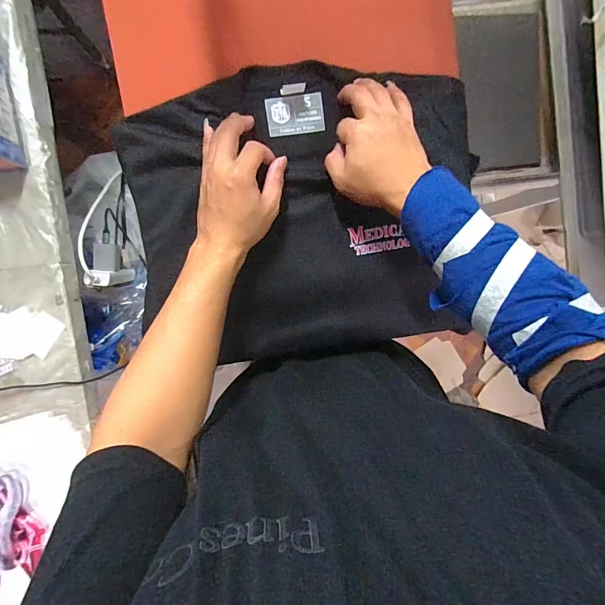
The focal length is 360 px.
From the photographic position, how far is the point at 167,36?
1.312 ft

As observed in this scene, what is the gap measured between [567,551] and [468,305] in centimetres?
18.5

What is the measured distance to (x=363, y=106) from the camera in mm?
368

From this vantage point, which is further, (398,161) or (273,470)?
(398,161)

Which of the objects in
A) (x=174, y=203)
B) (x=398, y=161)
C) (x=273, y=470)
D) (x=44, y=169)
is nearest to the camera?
(x=273, y=470)

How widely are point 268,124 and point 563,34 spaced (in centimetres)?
39.6

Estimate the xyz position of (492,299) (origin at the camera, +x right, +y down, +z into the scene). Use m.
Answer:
(0.164, -0.002, 0.308)

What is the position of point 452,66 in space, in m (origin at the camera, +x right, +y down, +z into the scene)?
(0.177, -0.278, 0.421)

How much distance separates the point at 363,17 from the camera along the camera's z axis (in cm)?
42.5

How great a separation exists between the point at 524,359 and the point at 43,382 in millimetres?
651

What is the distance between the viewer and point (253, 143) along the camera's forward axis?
14.86 inches

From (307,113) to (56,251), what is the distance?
43.2 centimetres

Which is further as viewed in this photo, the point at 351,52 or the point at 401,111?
the point at 351,52

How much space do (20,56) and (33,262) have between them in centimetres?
30.2

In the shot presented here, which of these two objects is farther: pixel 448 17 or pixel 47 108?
pixel 47 108

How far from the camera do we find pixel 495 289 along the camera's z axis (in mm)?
306

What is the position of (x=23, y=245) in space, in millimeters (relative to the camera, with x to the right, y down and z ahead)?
(-423, -86, 541)

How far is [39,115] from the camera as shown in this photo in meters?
0.541

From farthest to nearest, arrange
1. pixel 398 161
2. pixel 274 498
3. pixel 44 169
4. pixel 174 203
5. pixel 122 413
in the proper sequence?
1. pixel 44 169
2. pixel 174 203
3. pixel 398 161
4. pixel 122 413
5. pixel 274 498

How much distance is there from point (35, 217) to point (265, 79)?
0.407m

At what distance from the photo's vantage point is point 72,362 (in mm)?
555

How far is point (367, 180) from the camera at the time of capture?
36.0 cm

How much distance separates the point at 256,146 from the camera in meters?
0.378
